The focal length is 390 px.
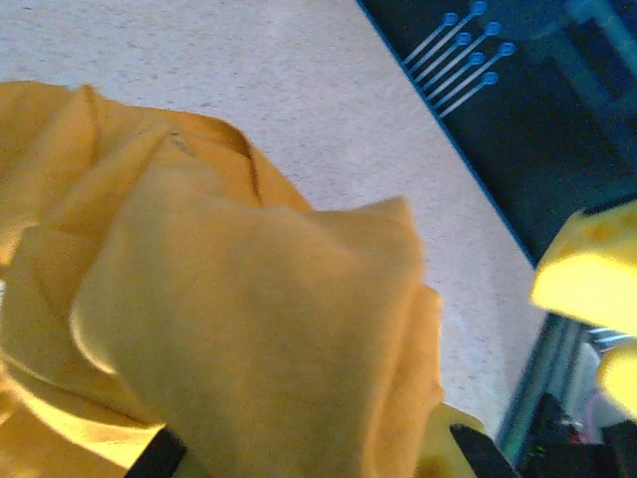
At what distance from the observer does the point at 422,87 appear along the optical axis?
25.54 inches

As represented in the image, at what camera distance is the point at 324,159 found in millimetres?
411

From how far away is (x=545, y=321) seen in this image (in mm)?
555

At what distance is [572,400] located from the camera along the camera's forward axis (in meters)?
0.51

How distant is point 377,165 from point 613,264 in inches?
13.70

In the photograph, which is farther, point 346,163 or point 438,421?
point 346,163

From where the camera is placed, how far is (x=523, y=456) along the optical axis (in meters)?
0.39

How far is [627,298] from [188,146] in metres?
0.22

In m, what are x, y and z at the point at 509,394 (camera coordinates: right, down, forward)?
(0.214, 0.175, 0.430)

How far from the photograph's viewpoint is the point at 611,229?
13.9 cm

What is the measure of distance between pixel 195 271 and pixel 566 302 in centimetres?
12.9

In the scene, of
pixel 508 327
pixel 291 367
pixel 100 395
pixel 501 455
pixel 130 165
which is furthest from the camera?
pixel 508 327

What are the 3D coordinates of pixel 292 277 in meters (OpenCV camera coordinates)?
(-0.006, 0.009, 0.091)

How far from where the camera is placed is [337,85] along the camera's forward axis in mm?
488

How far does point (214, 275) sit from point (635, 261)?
0.14 metres

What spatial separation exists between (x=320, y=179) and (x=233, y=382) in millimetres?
331

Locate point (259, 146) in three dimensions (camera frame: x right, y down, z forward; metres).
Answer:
(-0.055, -0.086, 0.362)

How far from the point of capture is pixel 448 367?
0.39m

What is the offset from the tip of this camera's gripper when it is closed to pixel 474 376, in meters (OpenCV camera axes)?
(0.163, 0.112, 0.313)

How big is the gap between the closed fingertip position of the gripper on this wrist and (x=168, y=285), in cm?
4.6

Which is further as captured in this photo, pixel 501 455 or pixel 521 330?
pixel 521 330

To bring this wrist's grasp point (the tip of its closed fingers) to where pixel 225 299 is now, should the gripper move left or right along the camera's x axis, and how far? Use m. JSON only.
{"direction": "left", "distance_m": 0.023}

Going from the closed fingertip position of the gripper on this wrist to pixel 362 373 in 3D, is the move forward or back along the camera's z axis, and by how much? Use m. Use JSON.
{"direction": "back", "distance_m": 0.020}

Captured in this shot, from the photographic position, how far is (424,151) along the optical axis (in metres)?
0.55

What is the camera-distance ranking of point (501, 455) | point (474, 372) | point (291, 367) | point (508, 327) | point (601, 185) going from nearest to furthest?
point (501, 455) < point (291, 367) < point (474, 372) < point (508, 327) < point (601, 185)

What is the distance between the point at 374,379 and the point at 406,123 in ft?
1.74

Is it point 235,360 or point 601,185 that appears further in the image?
point 601,185
